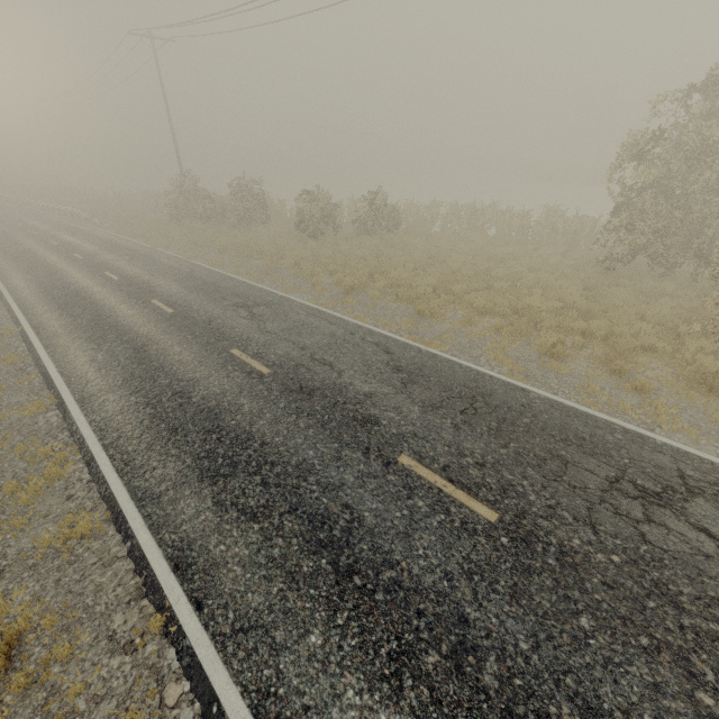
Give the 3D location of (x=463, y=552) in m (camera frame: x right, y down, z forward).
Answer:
(1.37, 2.55, 4.75)

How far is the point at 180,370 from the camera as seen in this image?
9039mm

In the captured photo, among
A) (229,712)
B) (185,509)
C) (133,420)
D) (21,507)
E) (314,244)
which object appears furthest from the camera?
(314,244)

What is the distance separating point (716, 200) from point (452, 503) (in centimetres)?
1398

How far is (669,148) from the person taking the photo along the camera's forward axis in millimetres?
11055

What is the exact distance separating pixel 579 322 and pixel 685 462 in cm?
502

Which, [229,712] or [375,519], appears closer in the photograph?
[229,712]

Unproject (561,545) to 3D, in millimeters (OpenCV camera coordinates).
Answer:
(2673, 2465, 4766)

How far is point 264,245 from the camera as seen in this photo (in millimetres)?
19984

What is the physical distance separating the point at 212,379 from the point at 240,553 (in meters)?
4.67

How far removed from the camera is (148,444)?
687 cm

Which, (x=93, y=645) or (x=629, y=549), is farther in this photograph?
(x=629, y=549)

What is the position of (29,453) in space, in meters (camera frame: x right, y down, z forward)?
(-6.51, 1.85, 7.09)

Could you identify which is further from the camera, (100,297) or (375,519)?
(100,297)

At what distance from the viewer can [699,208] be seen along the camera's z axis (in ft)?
37.2

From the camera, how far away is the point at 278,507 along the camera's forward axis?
18.1 feet

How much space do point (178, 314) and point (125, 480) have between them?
7.27 m

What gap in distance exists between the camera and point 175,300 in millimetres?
13281

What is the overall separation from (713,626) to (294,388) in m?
7.15

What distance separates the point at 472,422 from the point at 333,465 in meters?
2.81

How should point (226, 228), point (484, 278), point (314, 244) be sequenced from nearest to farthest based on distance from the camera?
point (484, 278)
point (314, 244)
point (226, 228)

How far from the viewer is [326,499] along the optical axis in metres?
5.56
